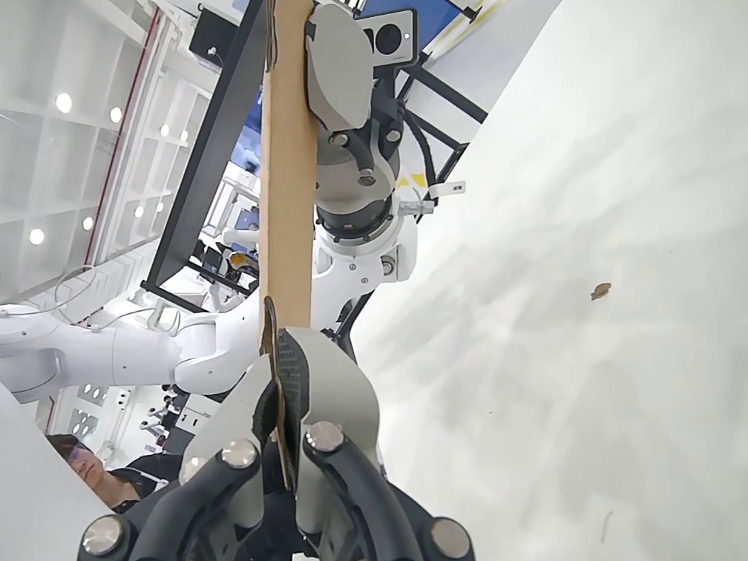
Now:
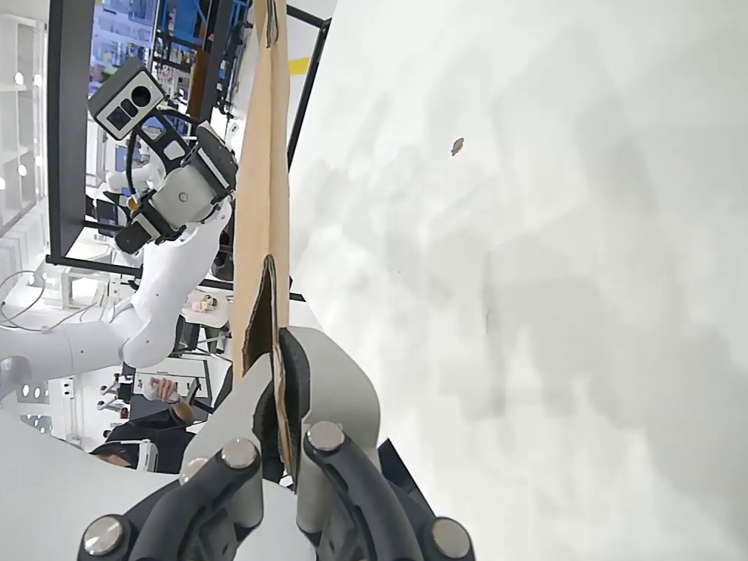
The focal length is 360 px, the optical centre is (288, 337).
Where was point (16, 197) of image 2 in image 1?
[147, 227]
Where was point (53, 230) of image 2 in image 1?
[157, 258]
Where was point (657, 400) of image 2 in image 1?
out of view
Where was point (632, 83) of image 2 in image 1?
out of view
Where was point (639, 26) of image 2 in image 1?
out of view
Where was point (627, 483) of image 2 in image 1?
out of view
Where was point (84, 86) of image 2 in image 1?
[227, 147]
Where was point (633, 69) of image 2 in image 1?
out of view
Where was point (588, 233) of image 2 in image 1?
out of view
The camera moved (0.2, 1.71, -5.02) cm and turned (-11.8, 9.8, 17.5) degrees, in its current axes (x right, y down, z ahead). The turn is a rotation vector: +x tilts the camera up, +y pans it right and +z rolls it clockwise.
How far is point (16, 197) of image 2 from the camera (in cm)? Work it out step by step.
Match in image 1: (147, 227)
Lens distortion: too large to triangulate
Depth by eye ≈ 489.6 cm
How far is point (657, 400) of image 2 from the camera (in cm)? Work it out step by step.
Match in image 1: out of view, so can't triangulate
Depth by eye ≈ 16.2 cm
